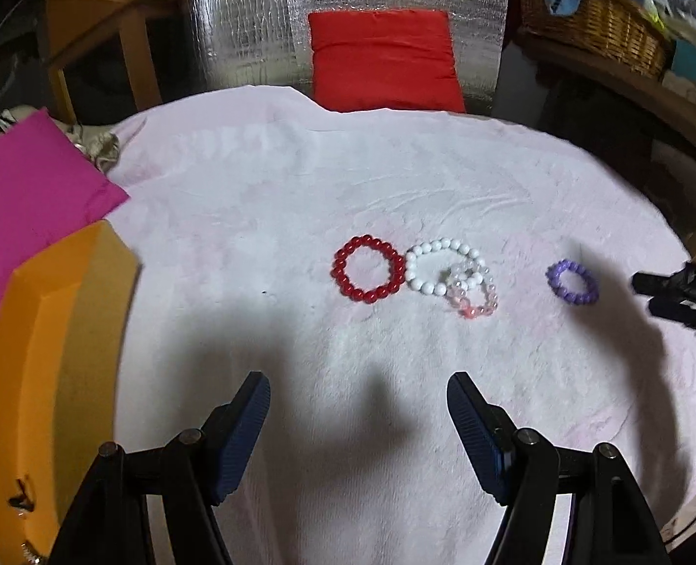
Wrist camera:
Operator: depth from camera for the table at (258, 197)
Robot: Approx. 32.8 centimetres
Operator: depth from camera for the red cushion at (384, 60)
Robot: Approx. 63.0 centimetres
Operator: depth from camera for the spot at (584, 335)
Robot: Approx. 18.8 centimetres
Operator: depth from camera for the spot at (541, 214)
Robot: Approx. 29.2 centimetres
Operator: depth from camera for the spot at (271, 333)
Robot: Approx. 20.9 centimetres
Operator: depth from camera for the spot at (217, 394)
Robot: Approx. 17.8 centimetres
